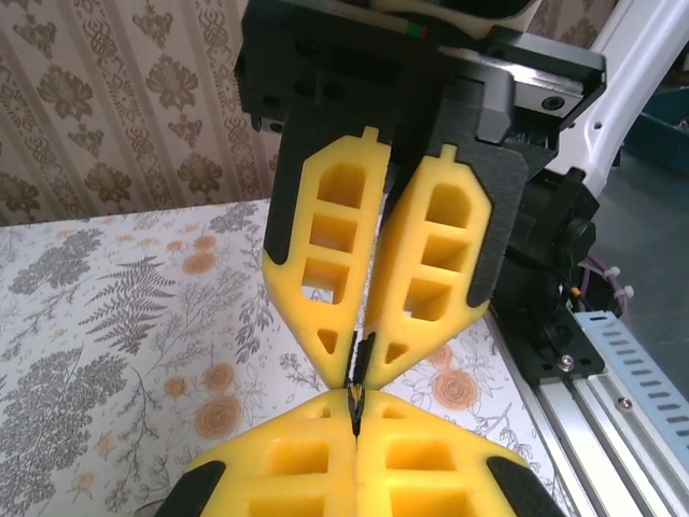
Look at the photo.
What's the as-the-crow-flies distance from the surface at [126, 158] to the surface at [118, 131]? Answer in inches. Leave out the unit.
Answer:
1.6
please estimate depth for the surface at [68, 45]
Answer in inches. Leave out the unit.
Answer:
20.4
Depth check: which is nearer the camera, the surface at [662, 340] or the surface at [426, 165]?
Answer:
surface at [426, 165]
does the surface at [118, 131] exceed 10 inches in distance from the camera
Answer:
yep
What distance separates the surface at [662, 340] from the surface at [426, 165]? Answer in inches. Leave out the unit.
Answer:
16.1
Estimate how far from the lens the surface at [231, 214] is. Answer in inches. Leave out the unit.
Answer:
23.3
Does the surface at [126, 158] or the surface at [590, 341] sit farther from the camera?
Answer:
surface at [126, 158]
